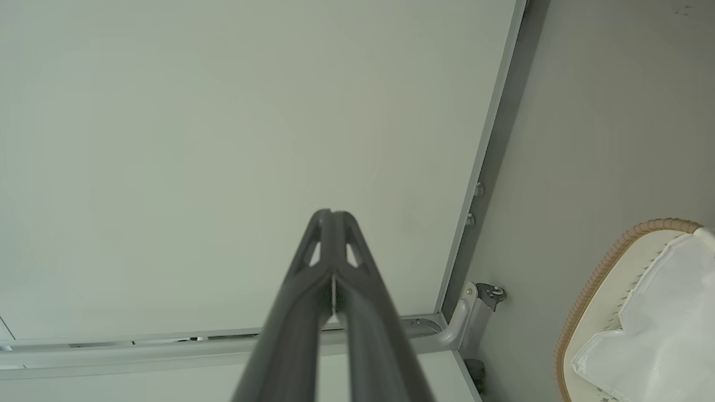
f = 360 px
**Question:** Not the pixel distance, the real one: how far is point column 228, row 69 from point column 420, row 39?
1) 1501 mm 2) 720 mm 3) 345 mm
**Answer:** 3)

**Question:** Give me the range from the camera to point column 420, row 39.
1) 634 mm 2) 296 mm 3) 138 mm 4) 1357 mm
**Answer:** 1)

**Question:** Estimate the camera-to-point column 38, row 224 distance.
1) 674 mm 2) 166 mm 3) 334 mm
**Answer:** 1)

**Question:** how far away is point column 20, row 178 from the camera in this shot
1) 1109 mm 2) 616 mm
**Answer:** 2)

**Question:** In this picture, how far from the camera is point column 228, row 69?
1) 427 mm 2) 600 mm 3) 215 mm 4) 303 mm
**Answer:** 2)

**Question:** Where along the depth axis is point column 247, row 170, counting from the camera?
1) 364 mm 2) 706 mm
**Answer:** 2)

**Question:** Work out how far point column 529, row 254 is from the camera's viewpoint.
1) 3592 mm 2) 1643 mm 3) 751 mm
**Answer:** 3)

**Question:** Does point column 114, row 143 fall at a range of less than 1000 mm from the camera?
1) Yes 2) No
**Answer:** 1)

